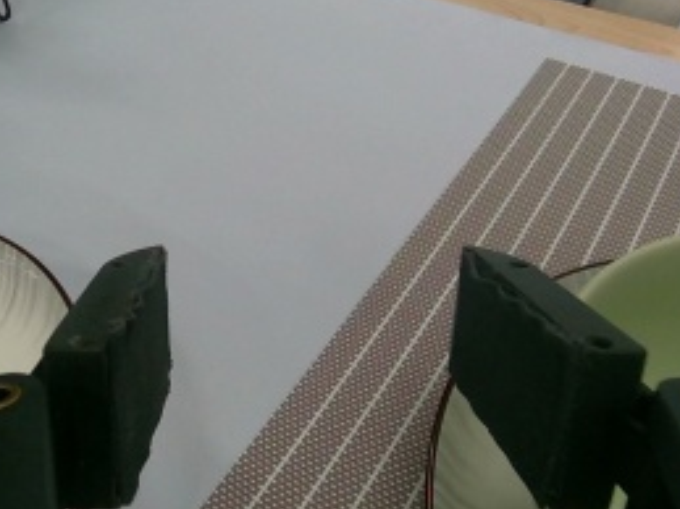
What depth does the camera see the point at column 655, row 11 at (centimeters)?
166.3 cm
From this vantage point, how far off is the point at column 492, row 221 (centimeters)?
25.4 cm
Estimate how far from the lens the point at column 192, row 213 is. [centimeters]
24.9 cm
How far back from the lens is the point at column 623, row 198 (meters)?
0.266 m
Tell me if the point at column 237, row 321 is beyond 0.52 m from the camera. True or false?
False
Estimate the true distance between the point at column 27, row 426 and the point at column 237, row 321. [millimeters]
157 mm
